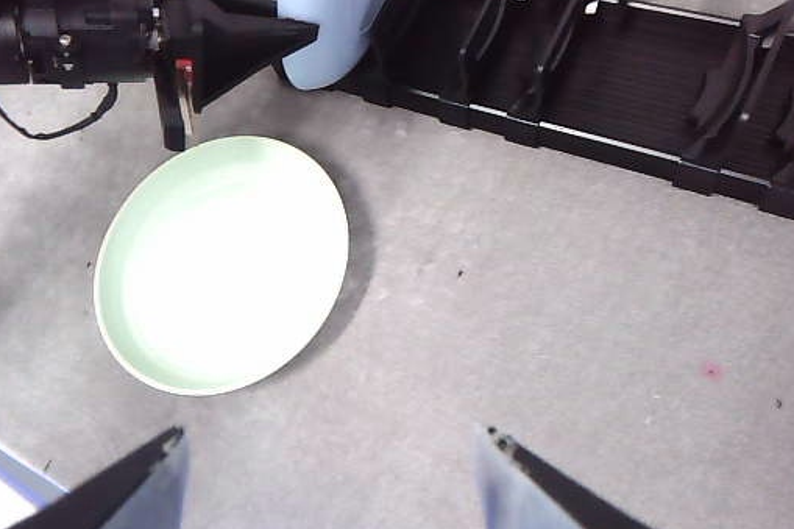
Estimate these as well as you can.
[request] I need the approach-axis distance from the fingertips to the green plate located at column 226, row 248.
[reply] Roughly 15.6 in
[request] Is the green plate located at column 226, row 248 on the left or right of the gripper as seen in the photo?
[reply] Left
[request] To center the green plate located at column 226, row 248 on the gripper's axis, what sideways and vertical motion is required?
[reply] Left: 3.5 in, down: 3.0 in
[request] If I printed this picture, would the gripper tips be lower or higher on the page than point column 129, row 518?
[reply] Higher
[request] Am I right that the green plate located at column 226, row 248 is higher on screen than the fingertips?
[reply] Yes
